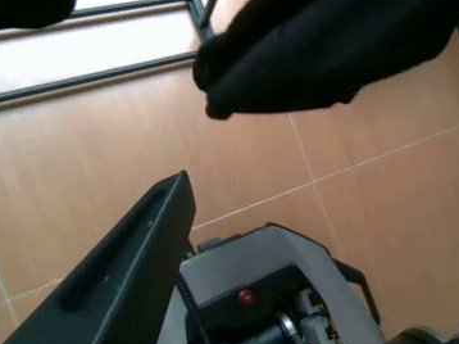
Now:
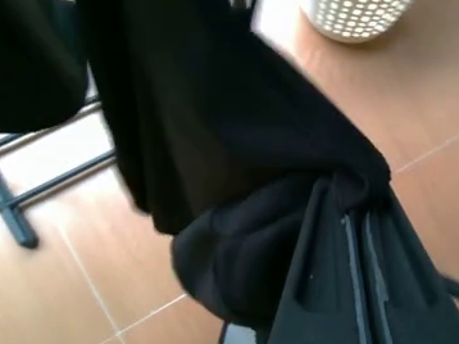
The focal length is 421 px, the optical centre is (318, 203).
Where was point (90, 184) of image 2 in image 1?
[1, 120]
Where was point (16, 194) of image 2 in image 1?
out of view
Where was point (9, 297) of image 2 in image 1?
out of view
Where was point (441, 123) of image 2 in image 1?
[387, 135]
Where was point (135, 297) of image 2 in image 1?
[37, 260]
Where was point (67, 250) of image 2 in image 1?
out of view
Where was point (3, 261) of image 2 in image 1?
out of view
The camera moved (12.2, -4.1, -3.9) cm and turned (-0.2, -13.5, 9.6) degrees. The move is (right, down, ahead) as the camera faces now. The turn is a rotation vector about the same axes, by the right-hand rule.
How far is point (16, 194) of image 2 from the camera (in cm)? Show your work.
Same point in image 1: out of view, so can't triangulate
Depth by eye ≈ 118.8 cm
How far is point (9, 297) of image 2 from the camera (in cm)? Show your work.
Same point in image 1: out of view, so can't triangulate
Depth by eye ≈ 114.7 cm
